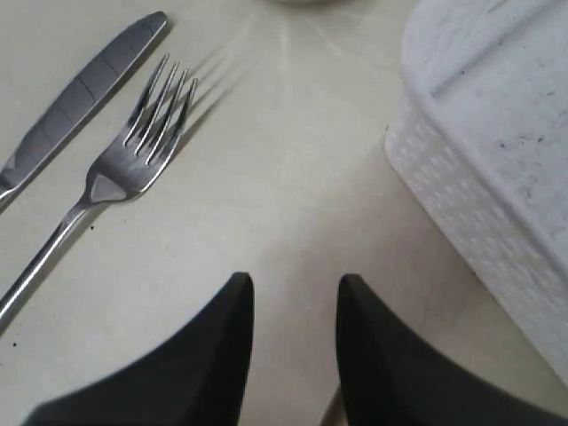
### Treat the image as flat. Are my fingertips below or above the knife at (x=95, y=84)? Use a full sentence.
In the image, the fingertips are below the knife at (x=95, y=84).

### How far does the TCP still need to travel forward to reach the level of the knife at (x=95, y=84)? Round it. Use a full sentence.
The axial distance from the jaws to the knife at (x=95, y=84) is 4 inches.

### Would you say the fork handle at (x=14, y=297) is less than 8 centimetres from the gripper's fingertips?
no

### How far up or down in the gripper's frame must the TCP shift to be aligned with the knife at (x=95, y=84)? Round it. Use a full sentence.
The gripper's vertical error to the knife at (x=95, y=84), expressed in its own frame, is 2 inches up.

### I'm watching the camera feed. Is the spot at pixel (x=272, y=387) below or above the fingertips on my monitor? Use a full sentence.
In the photo, the spot at pixel (x=272, y=387) is below the fingertips.

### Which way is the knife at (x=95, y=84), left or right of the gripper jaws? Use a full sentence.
With the gripper as reference, the knife at (x=95, y=84) sits to the left.

